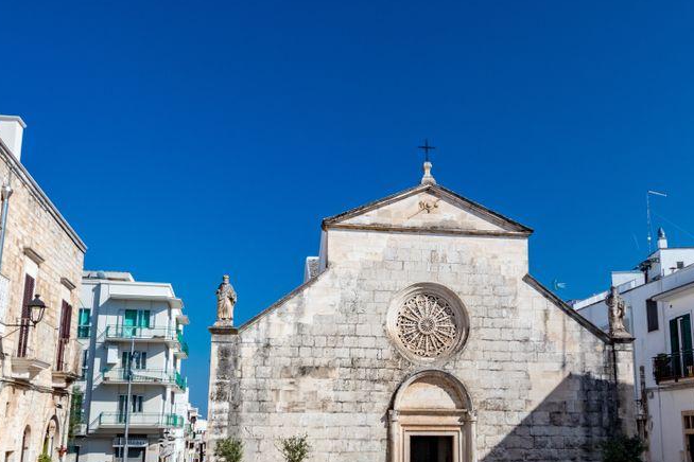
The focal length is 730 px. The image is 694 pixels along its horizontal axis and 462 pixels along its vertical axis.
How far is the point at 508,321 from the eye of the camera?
1880 centimetres

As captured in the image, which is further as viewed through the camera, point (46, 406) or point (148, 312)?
point (148, 312)

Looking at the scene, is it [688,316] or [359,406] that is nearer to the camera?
[359,406]

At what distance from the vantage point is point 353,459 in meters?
17.4

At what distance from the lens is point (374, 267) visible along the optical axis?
18808mm

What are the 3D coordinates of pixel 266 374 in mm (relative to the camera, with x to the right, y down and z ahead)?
(-1937, 3501, 17738)

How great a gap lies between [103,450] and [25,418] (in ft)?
76.3

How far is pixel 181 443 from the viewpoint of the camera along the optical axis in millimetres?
50327

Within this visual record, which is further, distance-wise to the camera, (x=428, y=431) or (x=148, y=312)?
(x=148, y=312)

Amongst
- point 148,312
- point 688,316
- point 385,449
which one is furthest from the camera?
point 148,312

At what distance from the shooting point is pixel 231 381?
17.6 meters

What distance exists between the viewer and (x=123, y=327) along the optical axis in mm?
39679

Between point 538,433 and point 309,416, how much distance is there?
5.76m

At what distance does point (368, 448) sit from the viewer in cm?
1753

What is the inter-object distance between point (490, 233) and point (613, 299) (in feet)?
12.0

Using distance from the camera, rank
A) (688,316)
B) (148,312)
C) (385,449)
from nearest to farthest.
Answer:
(385,449), (688,316), (148,312)

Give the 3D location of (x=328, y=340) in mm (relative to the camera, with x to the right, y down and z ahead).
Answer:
(-452, 2740, 18141)

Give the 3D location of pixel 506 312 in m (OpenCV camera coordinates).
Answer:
(4.18, 2.12, 18.86)

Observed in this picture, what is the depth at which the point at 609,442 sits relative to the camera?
17469mm

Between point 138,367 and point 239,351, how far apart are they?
23353 millimetres

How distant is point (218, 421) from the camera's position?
17290 millimetres

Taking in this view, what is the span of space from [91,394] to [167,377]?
12.8 feet

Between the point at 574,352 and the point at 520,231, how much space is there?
3486 mm
